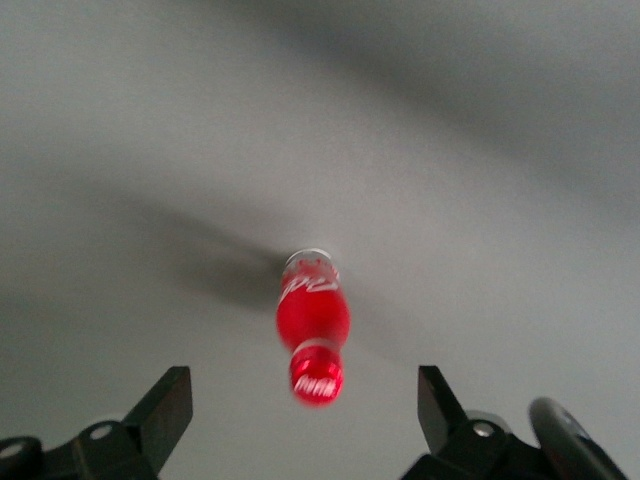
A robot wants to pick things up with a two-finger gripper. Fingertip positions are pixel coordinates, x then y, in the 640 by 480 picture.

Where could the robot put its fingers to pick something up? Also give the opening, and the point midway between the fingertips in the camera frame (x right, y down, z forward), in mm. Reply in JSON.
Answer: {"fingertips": [[247, 358], [377, 334]], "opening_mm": 71, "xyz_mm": [-6, 57, 209]}

